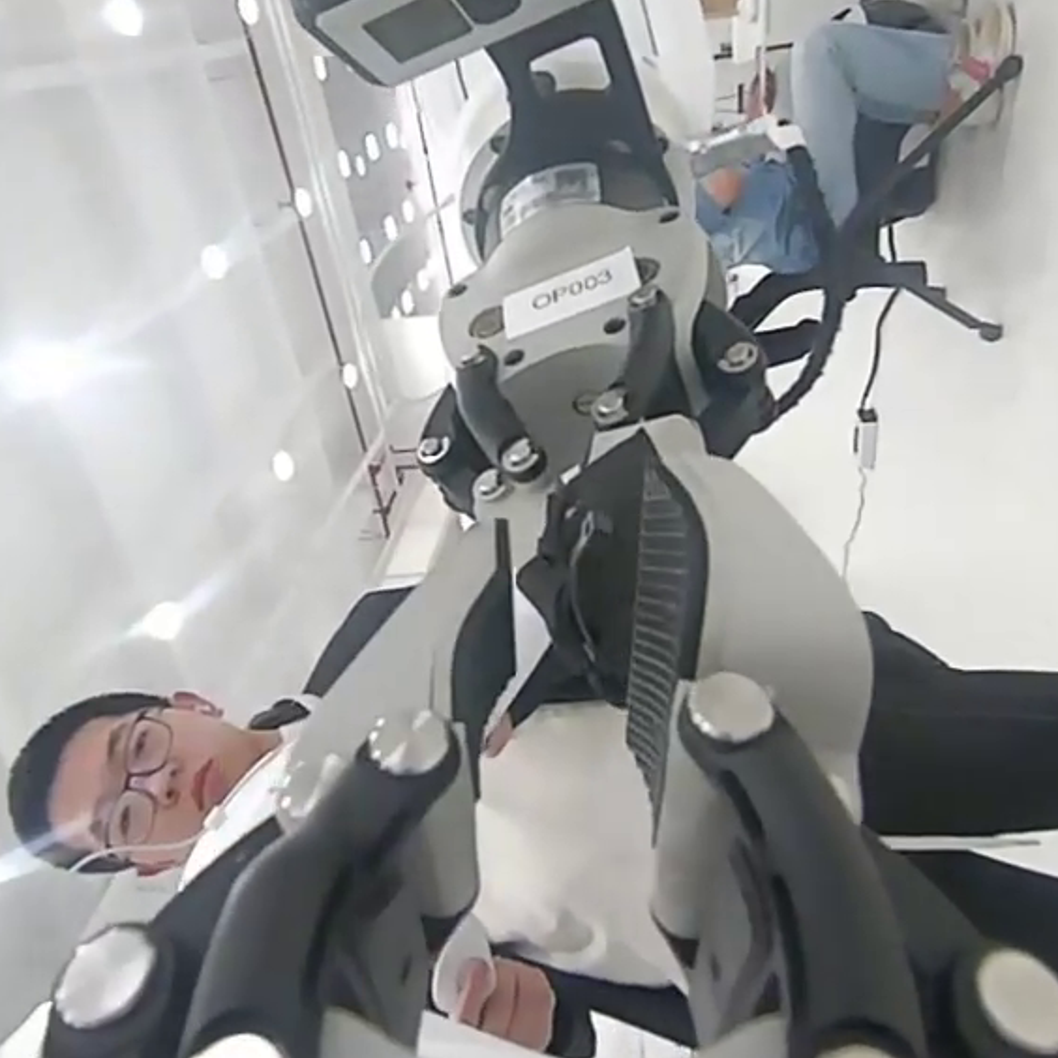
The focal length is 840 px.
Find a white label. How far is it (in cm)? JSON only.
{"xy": [606, 282], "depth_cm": 20.4}
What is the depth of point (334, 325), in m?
7.51
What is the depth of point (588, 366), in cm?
19.9
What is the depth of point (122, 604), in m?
5.59
